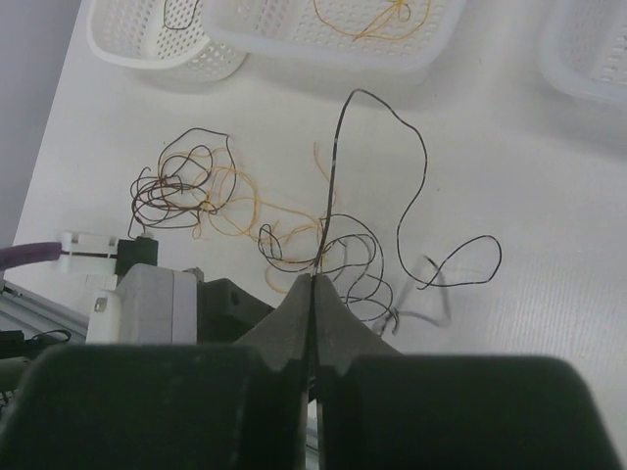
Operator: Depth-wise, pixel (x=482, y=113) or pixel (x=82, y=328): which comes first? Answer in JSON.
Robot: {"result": "pixel (x=482, y=113)"}
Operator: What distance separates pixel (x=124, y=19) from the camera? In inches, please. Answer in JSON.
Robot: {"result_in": 21.4}
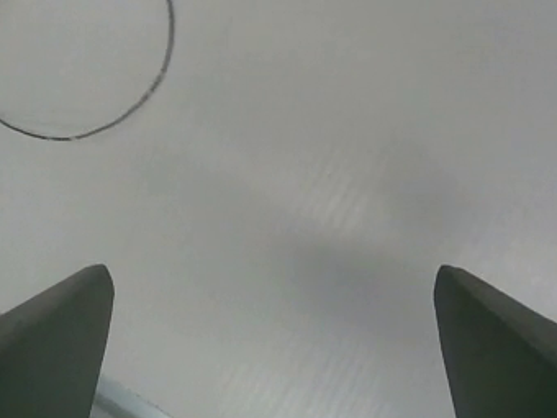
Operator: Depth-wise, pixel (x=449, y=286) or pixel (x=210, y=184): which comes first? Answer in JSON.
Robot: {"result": "pixel (x=449, y=286)"}
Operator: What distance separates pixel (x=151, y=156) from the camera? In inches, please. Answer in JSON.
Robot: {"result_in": 13.5}
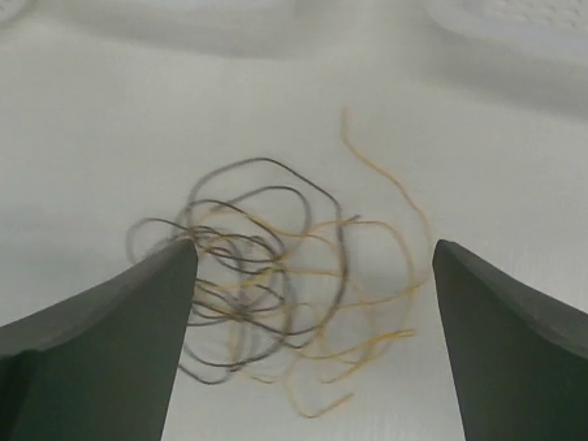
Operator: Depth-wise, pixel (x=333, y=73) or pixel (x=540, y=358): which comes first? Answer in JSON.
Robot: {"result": "pixel (x=540, y=358)"}
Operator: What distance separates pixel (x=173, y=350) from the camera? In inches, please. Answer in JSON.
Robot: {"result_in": 5.2}
